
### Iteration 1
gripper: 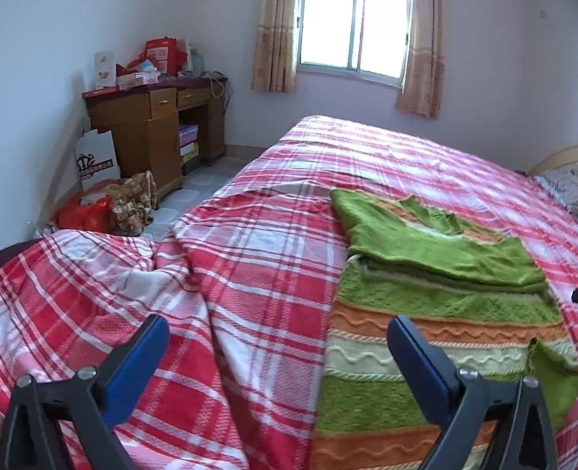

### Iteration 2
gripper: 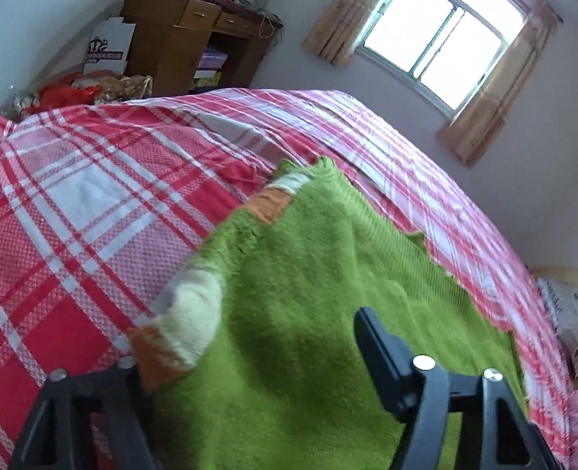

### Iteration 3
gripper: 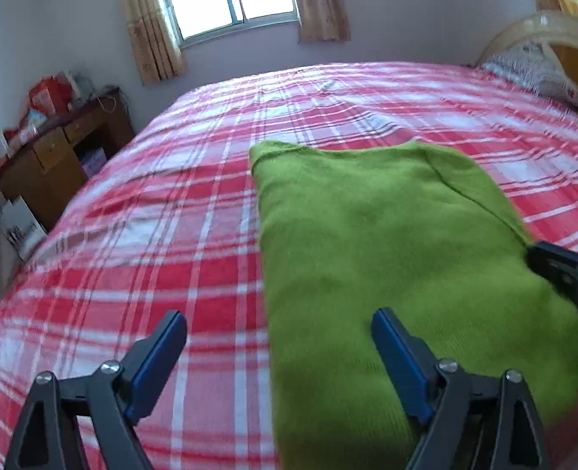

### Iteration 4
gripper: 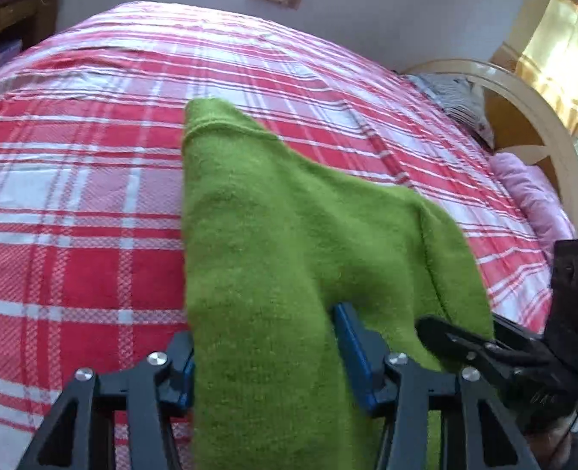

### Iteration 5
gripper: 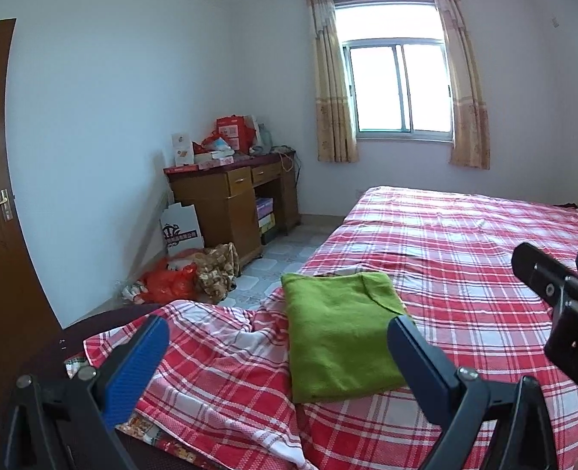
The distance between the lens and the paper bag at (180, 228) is 1.81 m.
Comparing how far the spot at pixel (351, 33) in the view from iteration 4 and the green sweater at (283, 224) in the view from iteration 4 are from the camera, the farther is the spot at pixel (351, 33) in the view from iteration 4.
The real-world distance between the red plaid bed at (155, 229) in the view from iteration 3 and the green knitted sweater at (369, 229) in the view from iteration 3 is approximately 0.21 m.
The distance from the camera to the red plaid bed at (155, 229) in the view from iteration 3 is 0.25 m.
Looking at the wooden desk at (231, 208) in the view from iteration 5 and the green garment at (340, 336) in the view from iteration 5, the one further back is the wooden desk.
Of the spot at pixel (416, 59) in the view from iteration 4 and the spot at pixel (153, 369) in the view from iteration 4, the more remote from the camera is the spot at pixel (416, 59) in the view from iteration 4.
